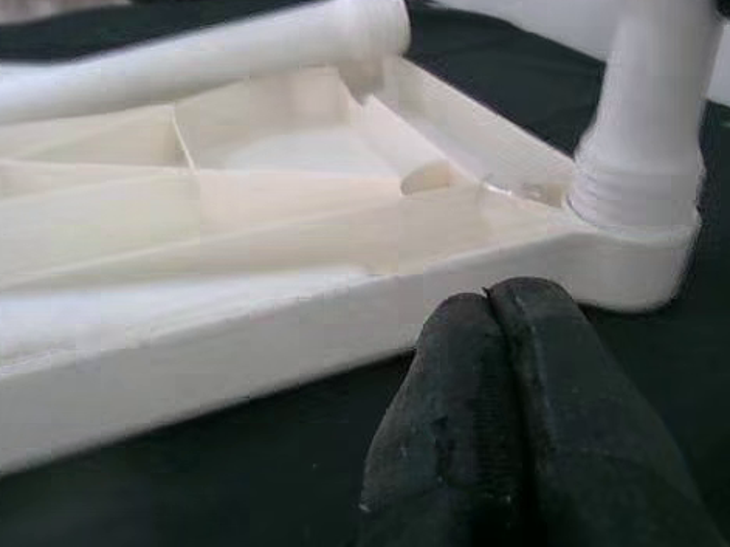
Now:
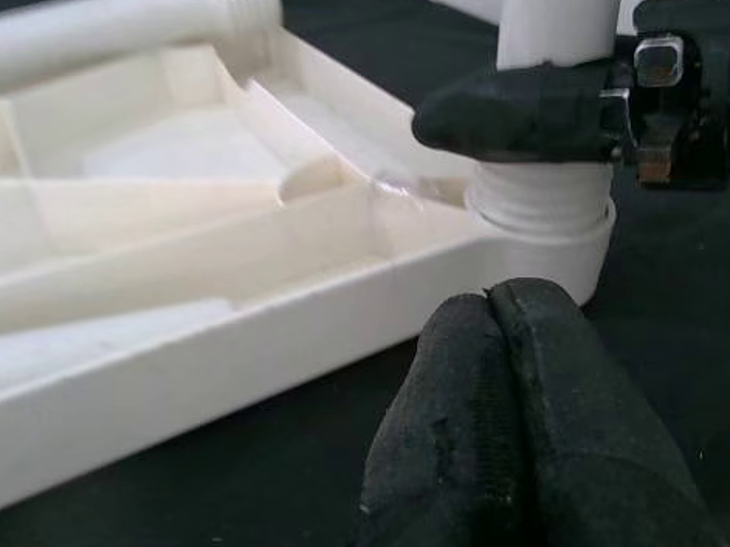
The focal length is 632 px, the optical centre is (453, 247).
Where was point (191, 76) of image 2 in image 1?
[319, 91]
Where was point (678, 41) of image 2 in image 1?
moved
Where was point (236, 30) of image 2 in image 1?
[366, 53]
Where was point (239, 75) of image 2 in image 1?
[358, 93]
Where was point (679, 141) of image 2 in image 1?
moved
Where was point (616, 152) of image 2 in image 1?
moved
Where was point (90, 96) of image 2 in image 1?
[237, 105]
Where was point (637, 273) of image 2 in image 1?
[723, 279]
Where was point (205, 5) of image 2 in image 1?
[337, 30]
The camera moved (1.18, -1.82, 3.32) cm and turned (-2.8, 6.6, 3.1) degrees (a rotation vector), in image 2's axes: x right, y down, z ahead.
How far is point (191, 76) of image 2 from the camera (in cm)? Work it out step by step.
Same point in image 1: (319, 91)
Lens distortion: small
Corrected for the turn = (319, 91) rotated by (2.8, -6.6, -3.1) degrees = (229, 62)
Parallax in x = 229 - 191 = 38 px
Pixels from centre = 229 - 453 = -224 px
Depth = (focal length * move right - pixels from centre * move ahead) / parallax = (632 * 1.18 - (-224) * 3.32) / 38 = (745.76 - (-743.68)) / 38 = 1489.44 / 38 = 39.2 cm
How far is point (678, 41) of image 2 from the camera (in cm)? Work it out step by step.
Same point in image 1: it moved, so can't triangulate
Estimated depth: about 18.4 cm
